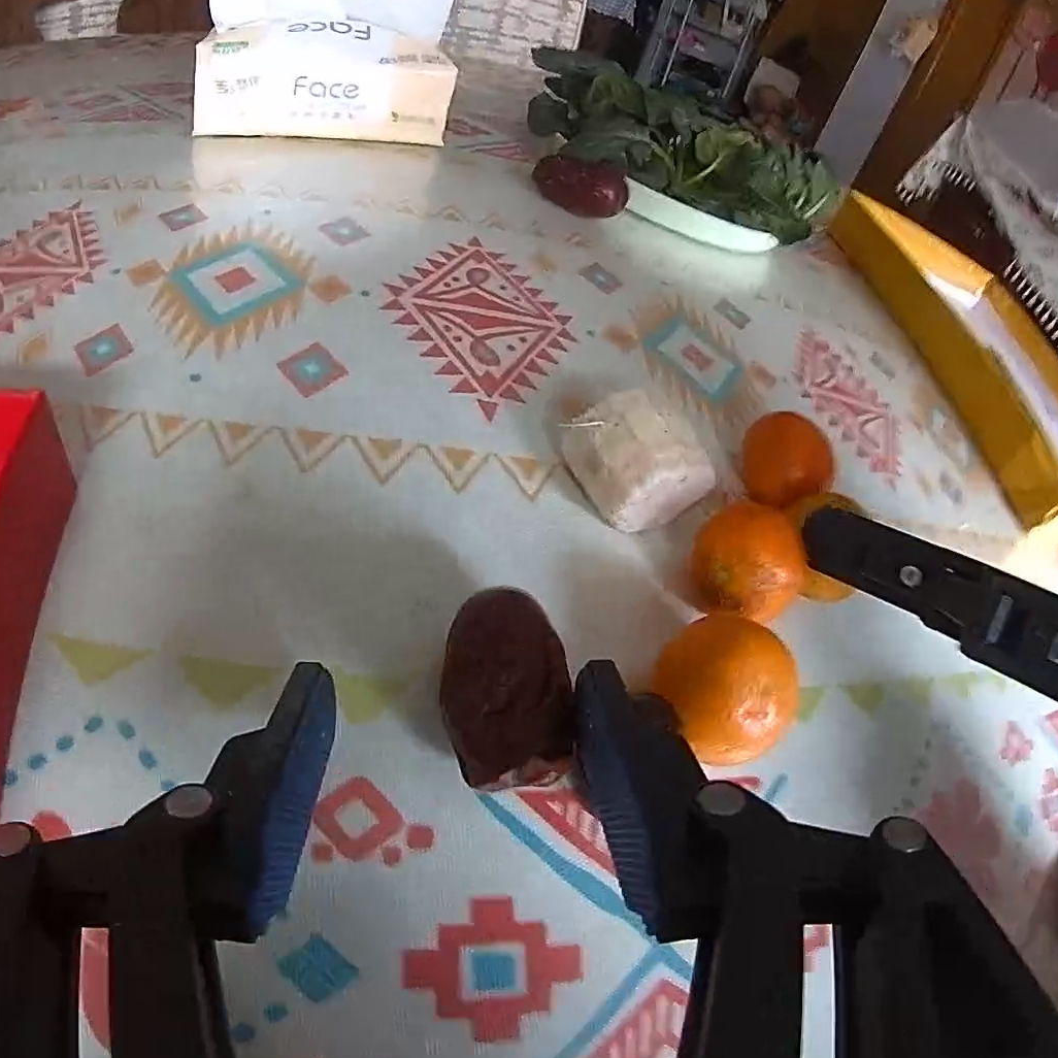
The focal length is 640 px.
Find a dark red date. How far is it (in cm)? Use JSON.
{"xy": [505, 705], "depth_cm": 11.4}
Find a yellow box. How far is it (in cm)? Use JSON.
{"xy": [985, 365], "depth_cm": 27.4}
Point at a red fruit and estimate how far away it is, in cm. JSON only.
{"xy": [583, 185], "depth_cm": 28.4}
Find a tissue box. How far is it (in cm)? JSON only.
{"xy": [325, 81], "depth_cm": 26.6}
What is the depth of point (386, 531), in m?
0.164
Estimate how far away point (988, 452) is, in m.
0.276
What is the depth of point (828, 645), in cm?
17.4
